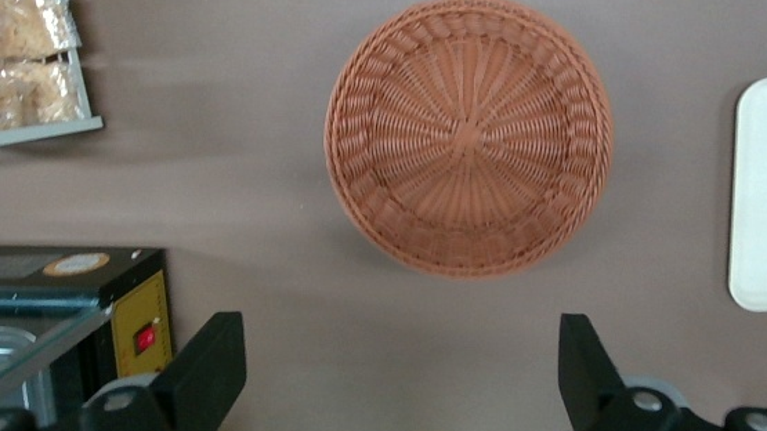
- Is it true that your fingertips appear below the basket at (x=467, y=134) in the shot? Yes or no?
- yes
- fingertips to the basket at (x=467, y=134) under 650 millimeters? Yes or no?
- yes
